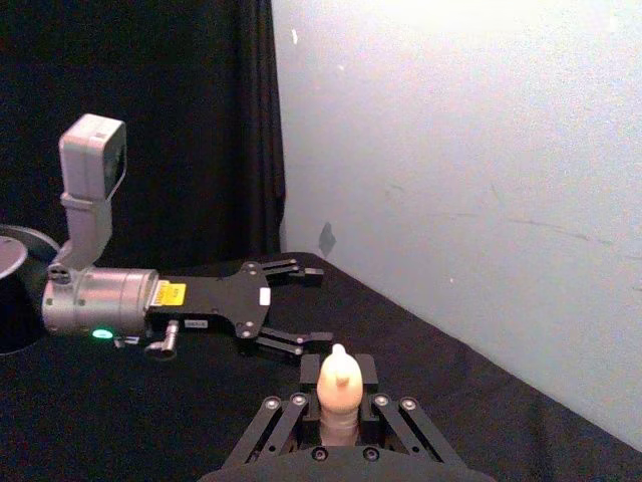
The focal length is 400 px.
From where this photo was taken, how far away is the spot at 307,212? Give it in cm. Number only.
88.1
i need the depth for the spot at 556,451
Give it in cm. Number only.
34.3
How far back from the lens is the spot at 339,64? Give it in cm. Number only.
69.0
